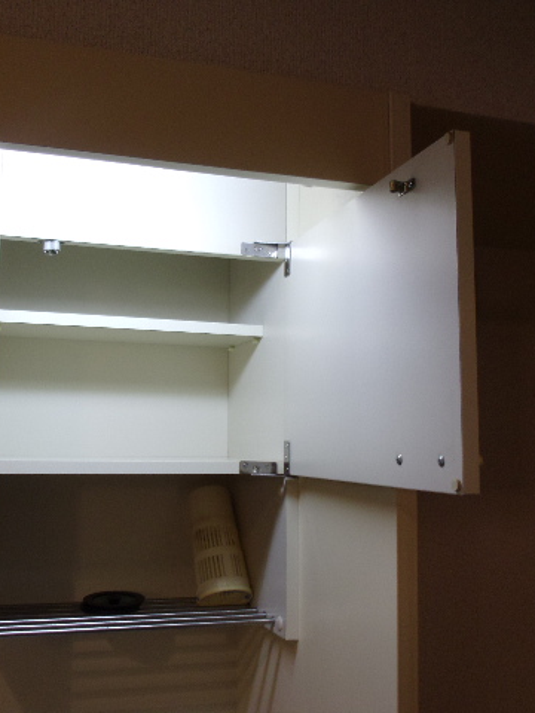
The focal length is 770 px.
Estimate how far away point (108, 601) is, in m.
1.073
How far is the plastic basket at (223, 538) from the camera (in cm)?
113.9
